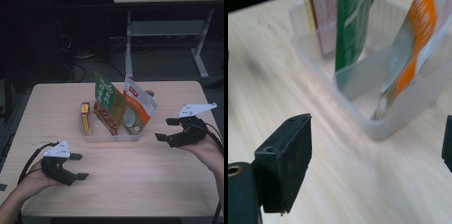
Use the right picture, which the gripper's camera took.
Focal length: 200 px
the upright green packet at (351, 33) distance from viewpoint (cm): 24.7
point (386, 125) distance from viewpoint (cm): 23.1
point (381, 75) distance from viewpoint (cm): 30.5
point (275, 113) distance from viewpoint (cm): 30.6
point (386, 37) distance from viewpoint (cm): 33.5
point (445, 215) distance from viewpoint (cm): 19.8
